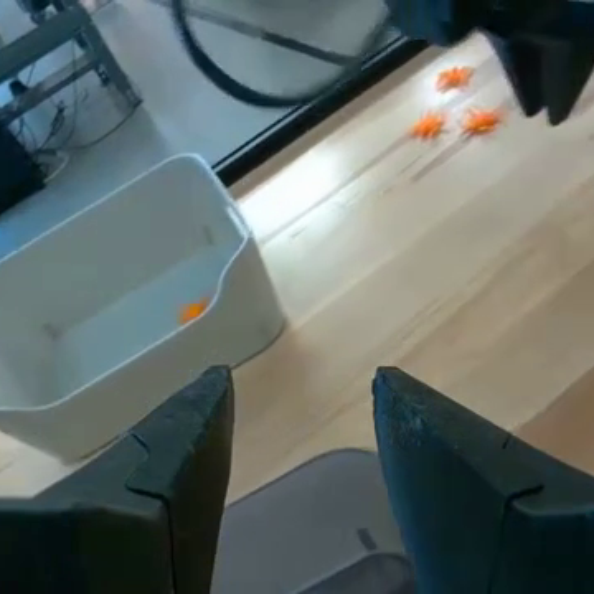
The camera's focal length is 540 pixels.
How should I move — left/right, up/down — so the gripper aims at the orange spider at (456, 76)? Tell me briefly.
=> The offset is 0.158 metres to the right and 0.081 metres up.
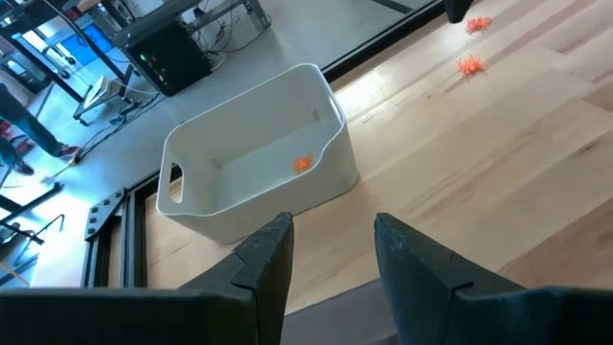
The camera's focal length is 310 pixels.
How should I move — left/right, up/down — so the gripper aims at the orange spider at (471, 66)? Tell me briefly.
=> The offset is 0.181 metres to the right and 0.052 metres up.
